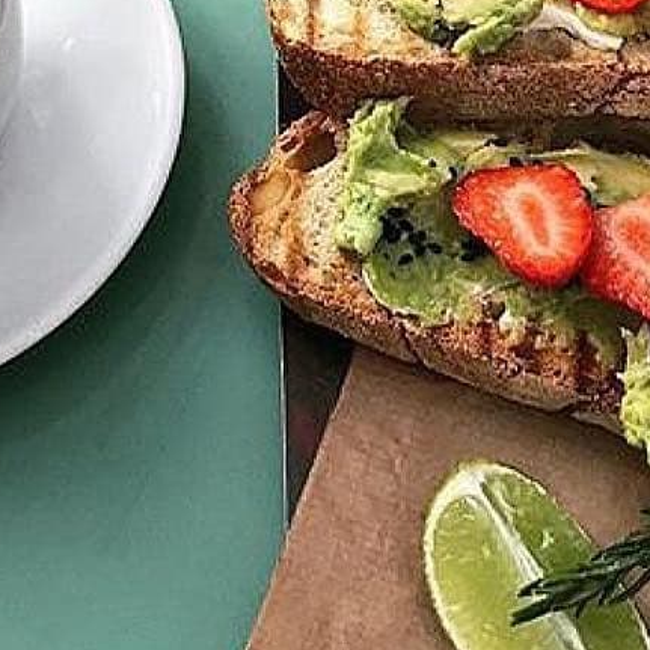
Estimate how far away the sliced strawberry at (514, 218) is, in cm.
41.5
